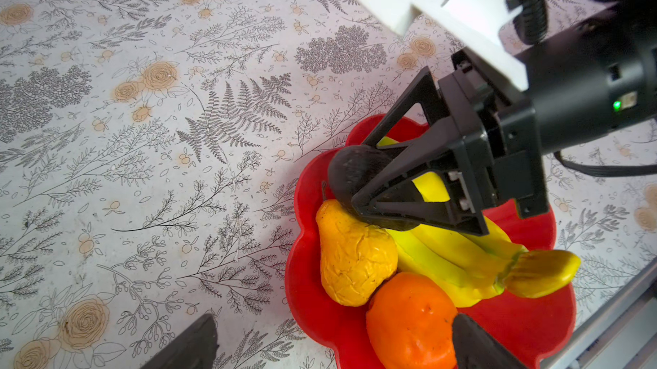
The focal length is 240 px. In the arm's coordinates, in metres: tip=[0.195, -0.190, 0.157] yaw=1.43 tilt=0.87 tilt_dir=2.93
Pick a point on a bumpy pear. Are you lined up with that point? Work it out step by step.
Bumpy pear: pixel (352, 258)
Where the gripper would land if lowered vertically: (328, 304)
Error right in the image ≈ 0.016 m
Error up in the image ≈ 0.031 m
Image right, in the arm's axes = (cos(yaw), sin(yaw)) = (cos(1.43), sin(1.43)) = (0.140, 0.990)
Image up, in the arm's axes = (-sin(yaw), cos(yaw)) = (-0.990, 0.140)
Move = error right * image right + error up * image up = 0.016 * (0.140, 0.990) + 0.031 * (-0.990, 0.140) = (-0.028, 0.020) m
Target = tip + move = (0.195, -0.190) + (-0.028, 0.020) = (0.167, -0.170) m
Distance to move = sqrt((-0.028)^2 + 0.020^2) = 0.034 m
Lined up (within 0.02 m)? 0.034 >= 0.02, so no
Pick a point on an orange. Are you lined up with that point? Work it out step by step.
Orange: pixel (410, 332)
Where the gripper would land if lowered vertically: (328, 304)
Error right in the image ≈ 0.054 m
Error up in the image ≈ -0.015 m
Image right, in the arm's axes = (cos(yaw), sin(yaw)) = (cos(1.43), sin(1.43)) = (0.140, 0.990)
Image up, in the arm's axes = (-sin(yaw), cos(yaw)) = (-0.990, 0.140)
Move = error right * image right + error up * image up = 0.054 * (0.140, 0.990) + (-0.015) * (-0.990, 0.140) = (0.022, 0.051) m
Target = tip + move = (0.195, -0.190) + (0.022, 0.051) = (0.217, -0.139) m
Distance to move = sqrt(0.022^2 + 0.051^2) = 0.056 m
Lined up (within 0.02 m)? 0.056 >= 0.02, so no
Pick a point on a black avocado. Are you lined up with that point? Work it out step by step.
Black avocado: pixel (352, 175)
Where the gripper would land if lowered vertically: (328, 304)
Error right in the image ≈ 0.013 m
Error up in the image ≈ 0.084 m
Image right, in the arm's axes = (cos(yaw), sin(yaw)) = (cos(1.43), sin(1.43)) = (0.140, 0.990)
Image up, in the arm's axes = (-sin(yaw), cos(yaw)) = (-0.990, 0.140)
Move = error right * image right + error up * image up = 0.013 * (0.140, 0.990) + 0.084 * (-0.990, 0.140) = (-0.081, 0.025) m
Target = tip + move = (0.195, -0.190) + (-0.081, 0.025) = (0.114, -0.165) m
Distance to move = sqrt((-0.081)^2 + 0.025^2) = 0.085 m
Lined up (within 0.02 m)? 0.085 >= 0.02, so no
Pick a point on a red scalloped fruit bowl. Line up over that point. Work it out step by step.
Red scalloped fruit bowl: pixel (525, 321)
Where the gripper would land if lowered vertically: (328, 304)
Error right in the image ≈ 0.164 m
Error up in the image ≈ -0.013 m
Image right, in the arm's axes = (cos(yaw), sin(yaw)) = (cos(1.43), sin(1.43)) = (0.140, 0.990)
Image up, in the arm's axes = (-sin(yaw), cos(yaw)) = (-0.990, 0.140)
Move = error right * image right + error up * image up = 0.164 * (0.140, 0.990) + (-0.013) * (-0.990, 0.140) = (0.036, 0.161) m
Target = tip + move = (0.195, -0.190) + (0.036, 0.161) = (0.231, -0.029) m
Distance to move = sqrt(0.036^2 + 0.161^2) = 0.165 m
Lined up already (within 0.02 m)? 0.165 >= 0.02, so no
